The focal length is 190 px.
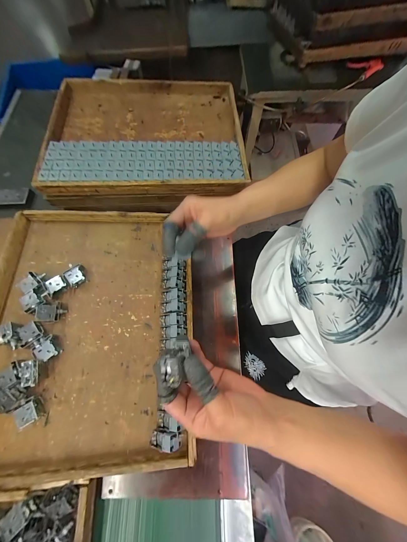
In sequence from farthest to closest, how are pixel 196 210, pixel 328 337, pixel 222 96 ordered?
pixel 222 96 → pixel 196 210 → pixel 328 337

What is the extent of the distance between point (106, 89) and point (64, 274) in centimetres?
53.5

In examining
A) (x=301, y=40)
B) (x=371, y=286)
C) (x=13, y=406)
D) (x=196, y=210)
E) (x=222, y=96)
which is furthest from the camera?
(x=301, y=40)

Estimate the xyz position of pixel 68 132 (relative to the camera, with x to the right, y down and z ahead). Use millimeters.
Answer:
(-350, -361, 507)

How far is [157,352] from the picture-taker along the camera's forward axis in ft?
1.319

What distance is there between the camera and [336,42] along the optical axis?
0.629 m

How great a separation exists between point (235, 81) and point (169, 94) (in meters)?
0.632

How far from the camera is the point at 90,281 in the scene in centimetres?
43.9

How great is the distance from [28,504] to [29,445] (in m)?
0.080

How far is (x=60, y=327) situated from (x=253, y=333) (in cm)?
42.7

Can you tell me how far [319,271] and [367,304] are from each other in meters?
0.060

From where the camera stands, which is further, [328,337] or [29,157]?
[29,157]

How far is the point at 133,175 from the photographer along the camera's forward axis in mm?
449

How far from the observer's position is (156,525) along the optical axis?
462 mm

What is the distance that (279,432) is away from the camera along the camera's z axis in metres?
0.213

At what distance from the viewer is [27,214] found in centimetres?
44.2

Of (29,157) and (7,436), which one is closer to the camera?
(7,436)

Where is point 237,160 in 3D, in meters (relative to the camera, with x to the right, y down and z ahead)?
(0.084, -0.277, 0.489)

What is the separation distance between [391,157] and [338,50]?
2.768 feet

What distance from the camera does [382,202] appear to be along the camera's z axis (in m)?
0.171

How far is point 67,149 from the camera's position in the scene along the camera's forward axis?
1.494 ft

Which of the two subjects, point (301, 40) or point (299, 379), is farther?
point (301, 40)

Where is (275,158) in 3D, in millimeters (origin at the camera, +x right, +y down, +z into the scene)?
(428, -671, 1158)
